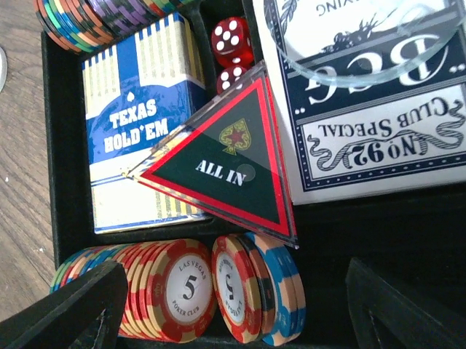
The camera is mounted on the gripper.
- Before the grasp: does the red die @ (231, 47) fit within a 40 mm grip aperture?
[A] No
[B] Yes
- B
